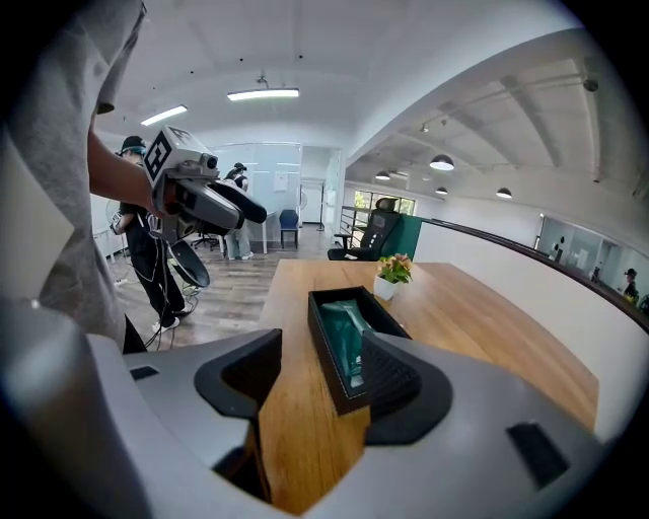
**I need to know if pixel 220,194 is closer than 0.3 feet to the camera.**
no

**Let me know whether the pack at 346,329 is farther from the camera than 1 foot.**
no

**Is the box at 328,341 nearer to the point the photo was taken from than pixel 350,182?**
yes

